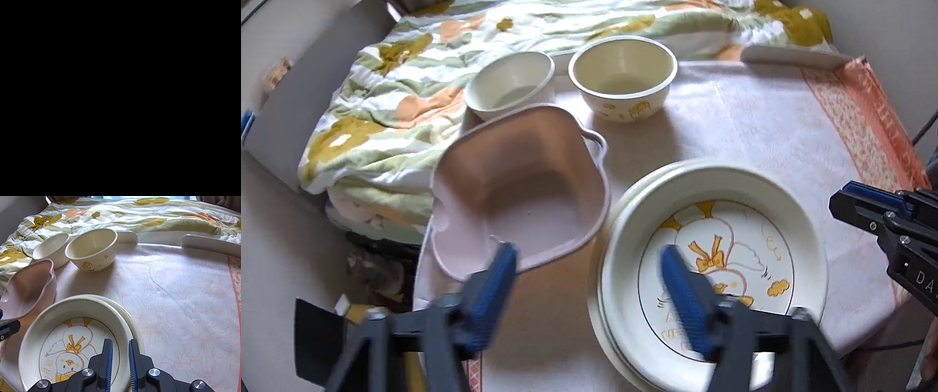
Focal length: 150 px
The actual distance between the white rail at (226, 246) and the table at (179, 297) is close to 189 mm.
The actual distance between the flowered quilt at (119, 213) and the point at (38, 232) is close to 608 mm.
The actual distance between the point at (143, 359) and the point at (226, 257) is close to 325 mm.
